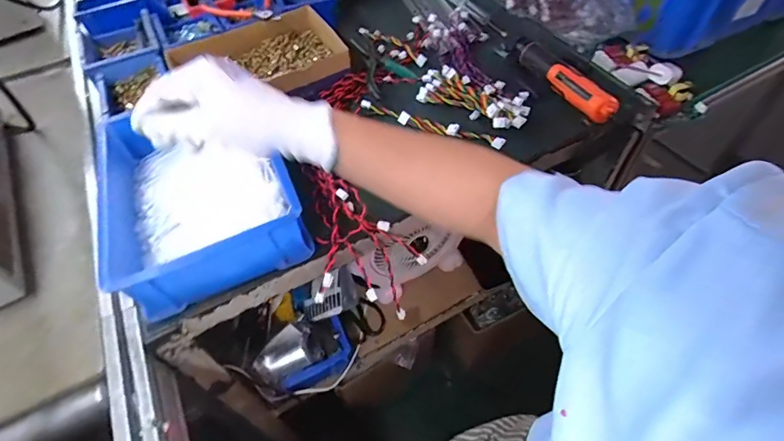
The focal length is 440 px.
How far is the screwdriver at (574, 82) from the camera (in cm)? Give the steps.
Edge pixels: (515, 45), (612, 116)
Real size across the line of sight ≈ 18.4 cm
Size in pixels = sqrt((612 - 515)^2 + (116 - 45)^2) = 120 px
Distance = focal length * real size / size in pixels = 440 * 18.4 / 120 = 67.5 cm
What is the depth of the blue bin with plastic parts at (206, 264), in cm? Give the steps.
Edge pixels: (99, 244), (314, 244)
Real size across the line of sight ≈ 26.1 cm
Size in pixels = 314 - 99 = 215 px
Distance = focal length * real size / size in pixels = 440 * 26.1 / 215 = 53.4 cm
